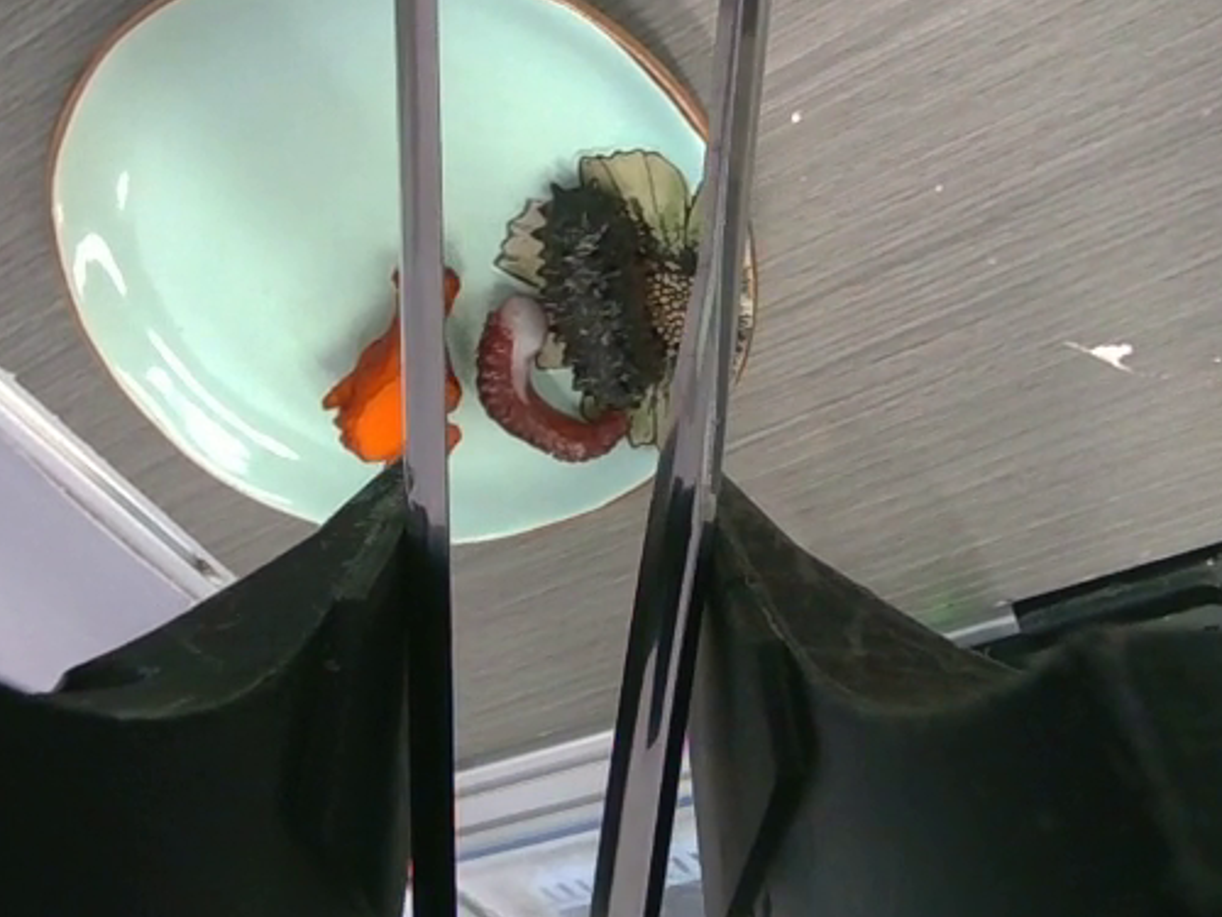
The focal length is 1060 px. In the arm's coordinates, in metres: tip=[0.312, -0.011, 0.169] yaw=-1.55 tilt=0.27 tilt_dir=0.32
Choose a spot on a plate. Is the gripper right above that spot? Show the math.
Plate: at (230, 123)
Going straight down, the gripper lands at: (608, 96)
Offset right in the image ≈ -0.101 m
Offset up in the image ≈ -0.012 m
Image right, in the arm's axes = (cos(yaw), sin(yaw)) = (cos(-1.55), sin(-1.55)) = (0.021, -1.000)
Image up, in the arm's axes = (-sin(yaw), cos(yaw)) = (1.000, 0.021)
Move = offset right × image right + offset up × image up = -0.101 × (0.021, -1.000) + (-0.012) × (1.000, 0.021) = (-0.014, 0.101) m
Target = tip + move = (0.312, -0.011) + (-0.014, 0.101) = (0.298, 0.090) m
Length of the move = √((-0.014)² + 0.101²) = 0.102 m
Lined up (within 0.02 m)? 0.102 ≥ 0.02, so no
